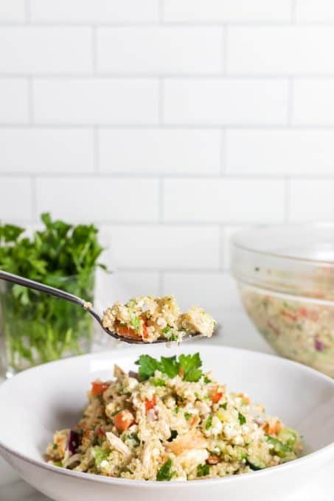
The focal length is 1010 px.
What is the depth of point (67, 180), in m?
0.943
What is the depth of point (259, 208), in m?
0.948
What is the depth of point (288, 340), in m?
0.749
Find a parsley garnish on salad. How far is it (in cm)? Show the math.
Position in the image: (171, 367)
Edge pixels: (136, 364), (200, 367)
Apparent size = √((200 - 136)² + (367 - 364)²) = 64 px
Real size ≈ 4.2 cm
Distance from the camera = focal length · real size / apparent size = 1010 · 4.2 / 64 = 66.3 cm
